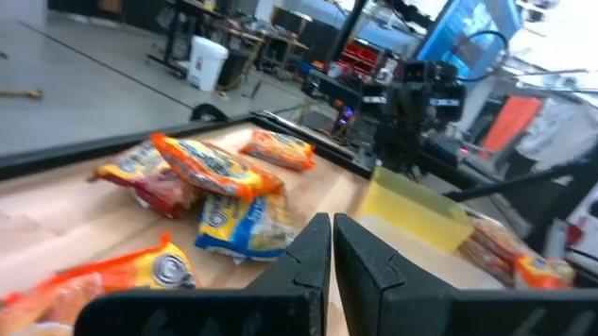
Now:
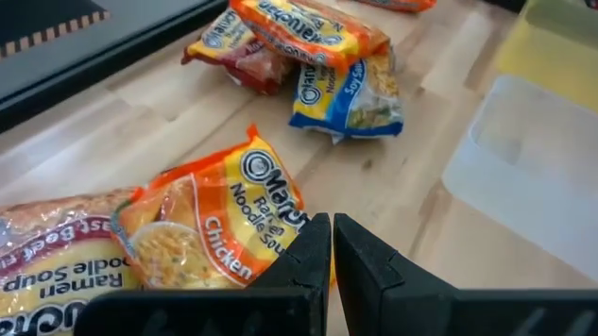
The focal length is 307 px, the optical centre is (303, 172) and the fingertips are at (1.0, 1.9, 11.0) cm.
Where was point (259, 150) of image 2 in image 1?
[172, 254]
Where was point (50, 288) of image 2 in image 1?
out of view
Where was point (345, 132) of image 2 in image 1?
[246, 254]
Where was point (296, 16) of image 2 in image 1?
[210, 155]
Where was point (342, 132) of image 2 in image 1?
[244, 254]
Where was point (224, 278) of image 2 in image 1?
out of view
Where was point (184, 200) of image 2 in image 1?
[82, 299]
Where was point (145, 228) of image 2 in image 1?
[21, 331]
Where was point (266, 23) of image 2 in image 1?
[184, 157]
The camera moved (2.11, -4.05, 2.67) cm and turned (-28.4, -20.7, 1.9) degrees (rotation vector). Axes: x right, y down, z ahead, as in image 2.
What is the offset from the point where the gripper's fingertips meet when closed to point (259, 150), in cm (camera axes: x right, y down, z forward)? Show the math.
Same point in image 1: (172, 254)
Lens distortion: small
Corrected for the turn = (172, 254) rotated by (28.4, 20.7, -1.9) degrees = (293, 99)
Disparity in y = 99 − 150 = -51 px
Pixels from centre = 99 − 172 = -73 px
Depth = (focal length × move down − pixels from centre × move ahead) / disparity = (307 × (-4.05) − (-73) × 2.67) / (-51) = (-1243.35 − (-194.91)) / (-51) = -1048.44 / (-51) = 20.6 cm
Right of the camera = (x − centre x) × depth / focal length = (259 − 303) × 20.6 / 307 = -3.0 cm
Down from the camera = (y − centre y) × depth / focal length = (150 − 172) × 20.6 / 307 = -1.5 cm
Offset = (right, down, depth) − fingertips = (-3.0, -1.5, 20.6) − (1.0, 1.9, 11.0) = (-4.0, -3.4, 9.6) cm
Would closing now pinch that exact spot? no
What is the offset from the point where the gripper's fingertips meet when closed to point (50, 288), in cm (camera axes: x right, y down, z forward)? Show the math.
Same point in image 1: out of view, so can't triangulate
Estimated depth ≈ 16.6 cm
Right of the camera ≈ -13.9 cm
Down from the camera ≈ 6.3 cm
Offset = (right, down, depth) − fingertips = (-13.9, 6.3, 16.6) − (1.0, 1.9, 11.0) = (-14.9, 4.4, 5.6) cm
Would closing now pinch that exact spot? no
